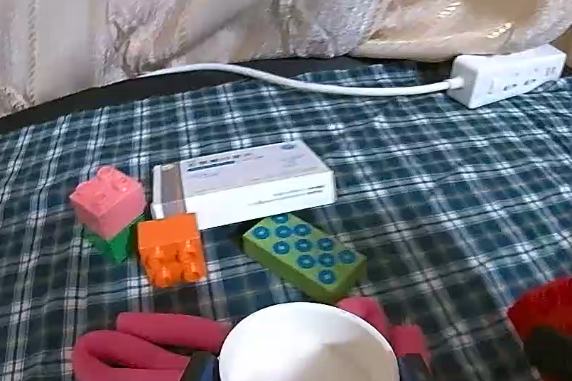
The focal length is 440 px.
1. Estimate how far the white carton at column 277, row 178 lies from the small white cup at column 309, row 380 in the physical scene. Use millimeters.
141
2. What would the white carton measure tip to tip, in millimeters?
98
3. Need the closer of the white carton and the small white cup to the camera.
small white cup
